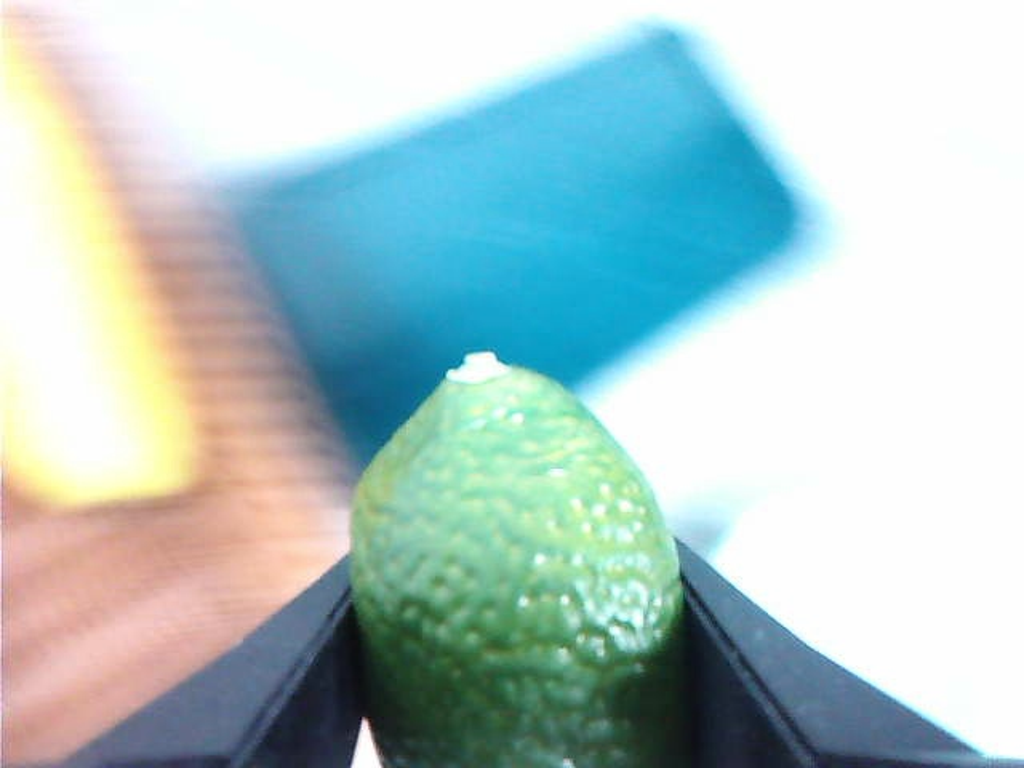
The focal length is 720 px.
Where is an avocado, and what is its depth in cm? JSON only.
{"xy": [516, 560], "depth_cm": 8.4}
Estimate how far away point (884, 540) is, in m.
0.345
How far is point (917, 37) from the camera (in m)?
0.434
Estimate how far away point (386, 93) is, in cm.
34.3
